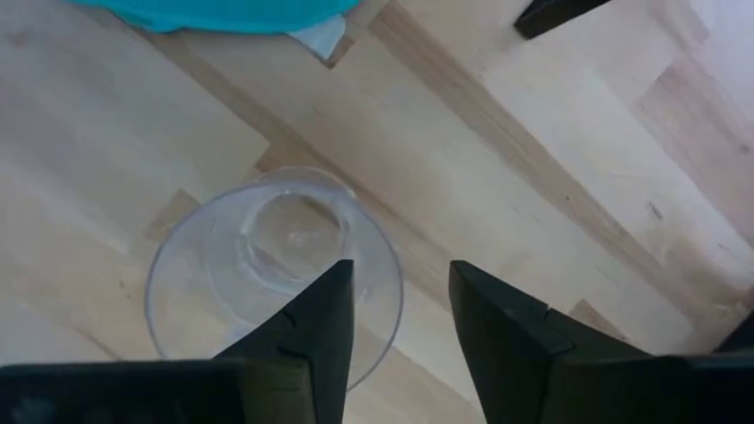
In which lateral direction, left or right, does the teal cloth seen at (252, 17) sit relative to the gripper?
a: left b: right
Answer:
a
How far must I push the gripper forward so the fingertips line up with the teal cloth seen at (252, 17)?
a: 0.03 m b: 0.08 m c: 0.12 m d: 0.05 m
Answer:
b
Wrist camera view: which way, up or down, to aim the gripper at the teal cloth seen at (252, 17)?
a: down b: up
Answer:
b
